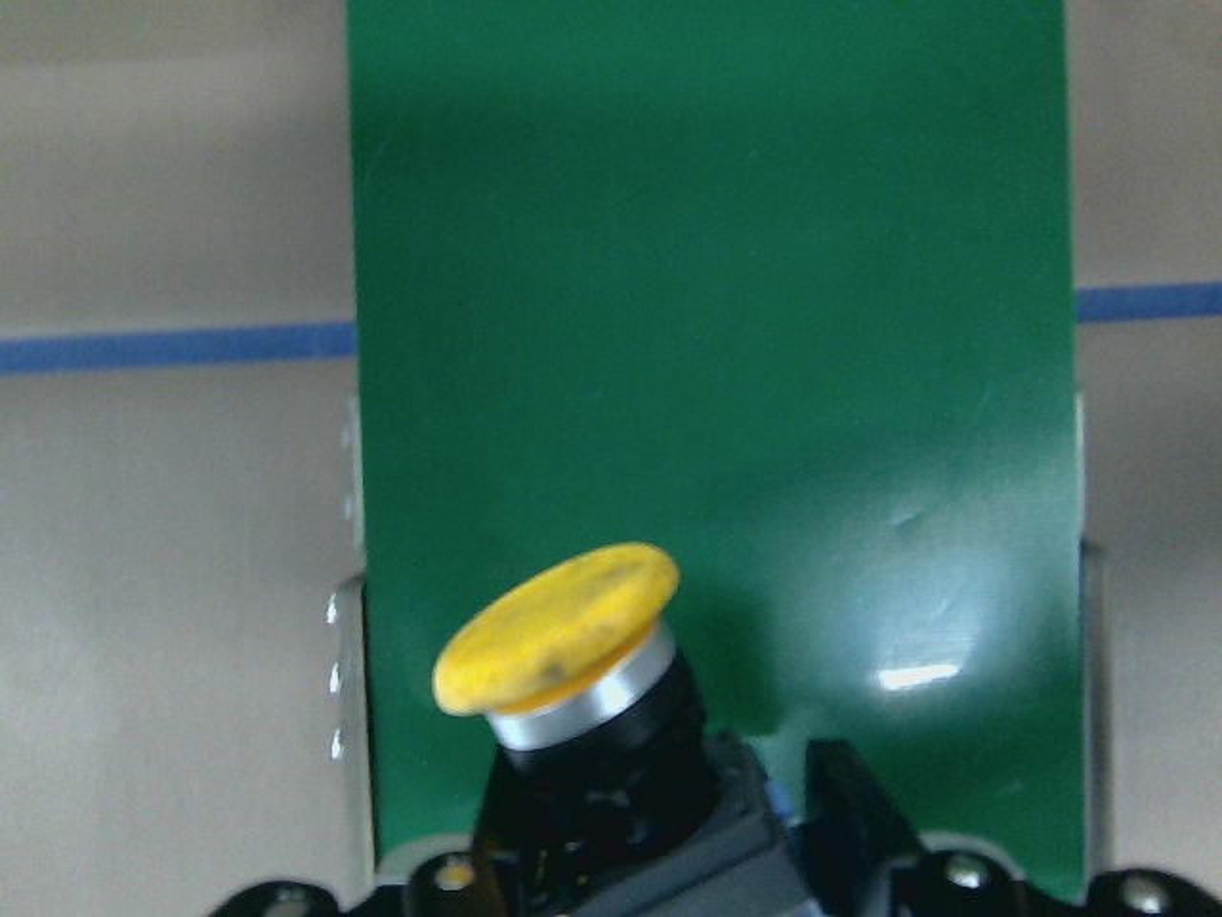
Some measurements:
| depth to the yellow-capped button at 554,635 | 13.2 centimetres |
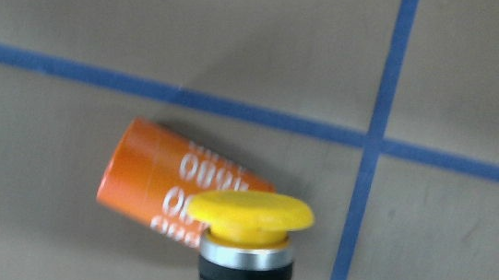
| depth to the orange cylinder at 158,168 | 19.9 centimetres |
